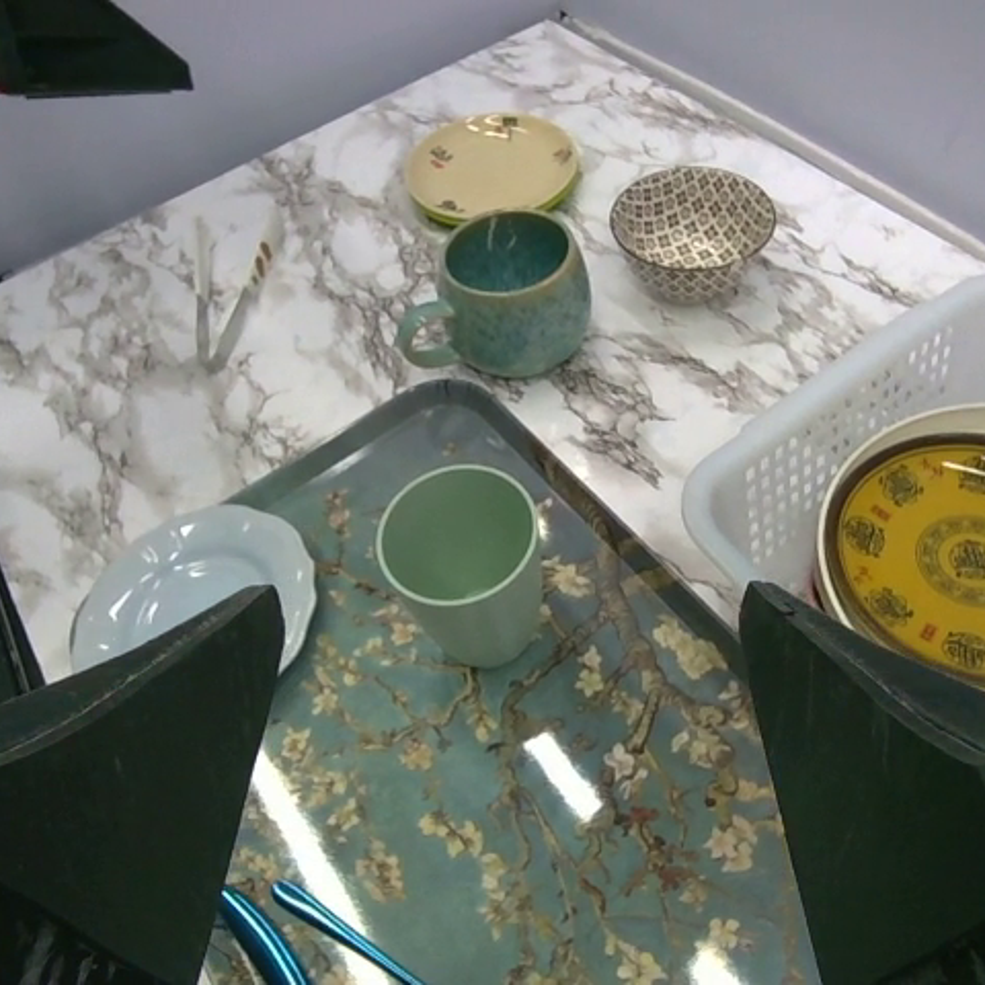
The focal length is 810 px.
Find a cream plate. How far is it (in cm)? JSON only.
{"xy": [487, 163], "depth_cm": 72.4}
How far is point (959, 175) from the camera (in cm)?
62.0
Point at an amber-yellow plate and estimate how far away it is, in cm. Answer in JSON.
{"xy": [983, 555], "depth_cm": 41.0}
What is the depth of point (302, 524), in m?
0.527
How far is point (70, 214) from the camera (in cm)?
76.2
